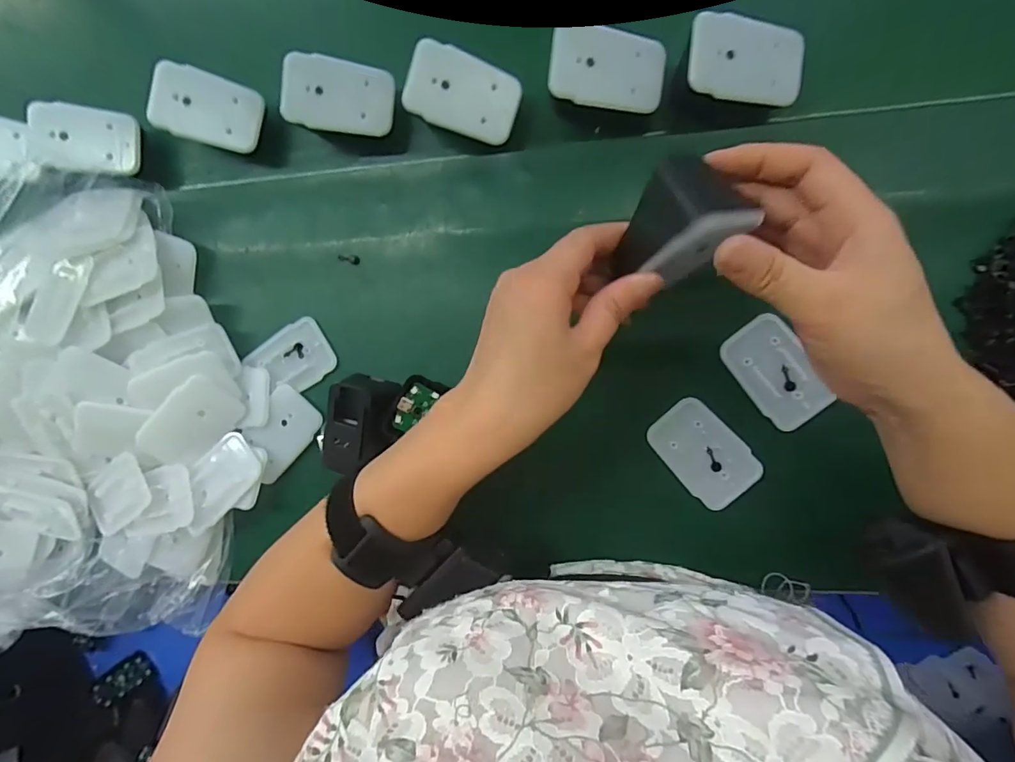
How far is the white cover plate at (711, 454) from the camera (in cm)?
31.8
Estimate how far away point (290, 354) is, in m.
0.350
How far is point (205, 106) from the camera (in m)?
0.326
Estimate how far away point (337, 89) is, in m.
0.312
